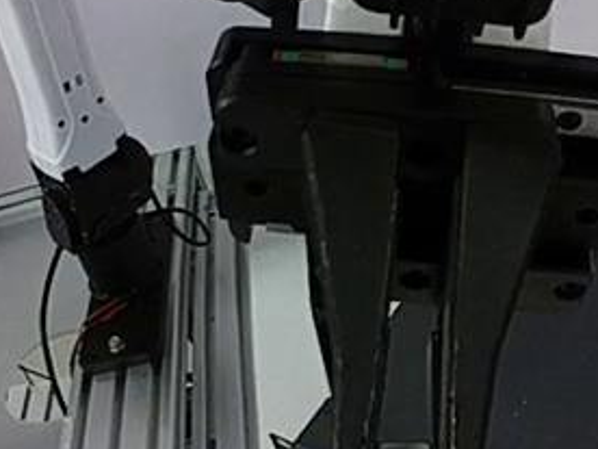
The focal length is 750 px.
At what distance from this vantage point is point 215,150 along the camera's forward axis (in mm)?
163

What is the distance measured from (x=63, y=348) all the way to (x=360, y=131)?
0.522m

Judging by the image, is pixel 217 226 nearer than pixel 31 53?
No

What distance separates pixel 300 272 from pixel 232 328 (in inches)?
3.09

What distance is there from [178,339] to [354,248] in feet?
1.550

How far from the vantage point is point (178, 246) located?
2.241 ft

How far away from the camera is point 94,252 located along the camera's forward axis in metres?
0.594

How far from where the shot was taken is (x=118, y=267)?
24.03 inches

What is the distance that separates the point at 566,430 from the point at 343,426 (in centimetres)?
31.3

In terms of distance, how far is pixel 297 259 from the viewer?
2.127 feet

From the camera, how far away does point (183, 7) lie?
69.8 cm

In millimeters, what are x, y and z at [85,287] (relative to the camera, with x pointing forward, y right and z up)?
(668, -197, -58)

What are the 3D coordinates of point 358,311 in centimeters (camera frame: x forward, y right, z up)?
(13.2, 1.1, -1.5)

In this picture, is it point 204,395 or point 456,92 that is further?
point 204,395

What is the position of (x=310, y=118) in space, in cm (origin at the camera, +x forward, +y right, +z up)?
(15.0, 0.2, 2.1)

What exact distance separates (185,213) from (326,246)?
59.4 centimetres

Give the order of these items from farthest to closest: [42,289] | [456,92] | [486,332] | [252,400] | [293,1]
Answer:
[42,289] > [252,400] > [293,1] > [456,92] > [486,332]

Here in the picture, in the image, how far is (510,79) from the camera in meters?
0.159

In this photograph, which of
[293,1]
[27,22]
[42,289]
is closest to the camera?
[293,1]

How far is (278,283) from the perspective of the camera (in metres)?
0.628

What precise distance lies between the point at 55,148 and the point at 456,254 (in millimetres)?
433

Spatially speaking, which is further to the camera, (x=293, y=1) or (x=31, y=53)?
(x=31, y=53)

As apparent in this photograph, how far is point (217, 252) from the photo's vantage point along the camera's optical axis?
2.217 ft
